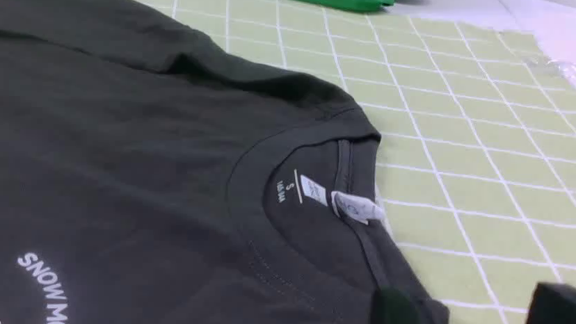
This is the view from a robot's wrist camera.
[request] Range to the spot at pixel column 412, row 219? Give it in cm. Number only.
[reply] 38.1
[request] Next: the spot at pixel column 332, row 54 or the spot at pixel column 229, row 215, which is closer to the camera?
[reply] spot at pixel column 229, row 215
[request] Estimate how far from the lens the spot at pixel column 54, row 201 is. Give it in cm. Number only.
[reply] 32.9
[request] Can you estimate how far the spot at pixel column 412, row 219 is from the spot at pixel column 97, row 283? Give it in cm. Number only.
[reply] 18.8
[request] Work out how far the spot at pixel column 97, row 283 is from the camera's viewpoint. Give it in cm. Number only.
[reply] 29.1
